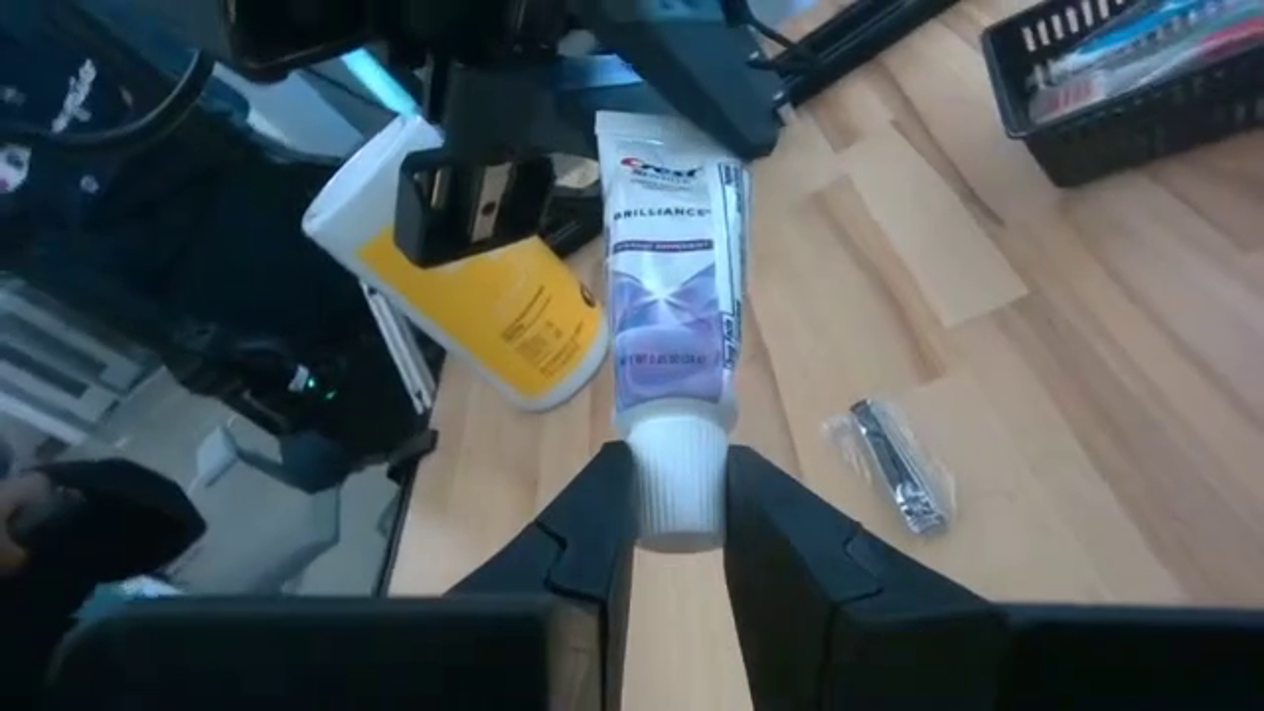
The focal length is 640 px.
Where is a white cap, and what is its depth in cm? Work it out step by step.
Position in the image: (678, 443)
Opposite edges: (677, 415), (677, 552)
Size in pixels = 552 - 415 = 137 px
True size ~ 2.1 cm
Depth = focal length * true size / size in pixels = 640 * 2.1 / 137 = 9.8 cm
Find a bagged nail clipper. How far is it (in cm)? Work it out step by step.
Position in the image: (871, 433)
Opposite edges: (875, 484), (921, 444)
Size in pixels = sqrt((921 - 875)**2 + (484 - 444)**2) = 61 px
True size ~ 2.9 cm
Depth = focal length * true size / size in pixels = 640 * 2.9 / 61 = 30.4 cm
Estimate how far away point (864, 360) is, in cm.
34.4
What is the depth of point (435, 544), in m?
0.481
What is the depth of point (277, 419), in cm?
76.5
